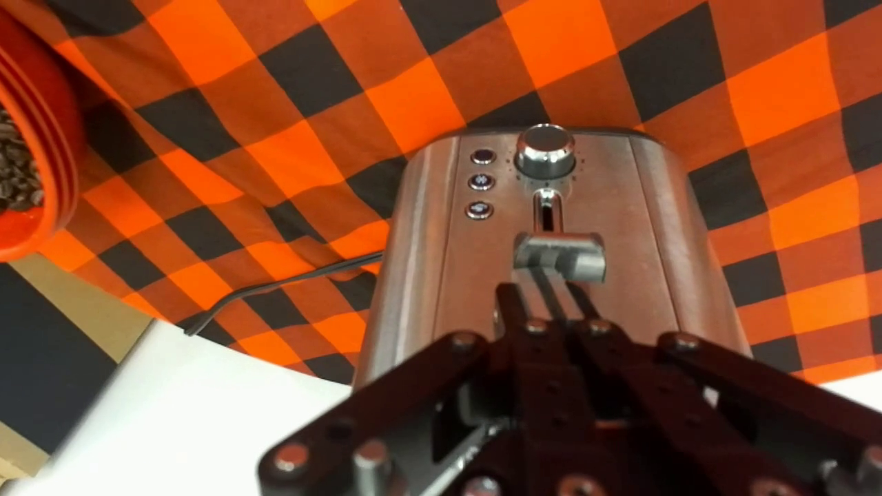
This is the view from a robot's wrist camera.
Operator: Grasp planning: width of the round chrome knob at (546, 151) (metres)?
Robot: 0.025 metres.
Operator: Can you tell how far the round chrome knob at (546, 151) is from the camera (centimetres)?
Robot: 21.9 centimetres.
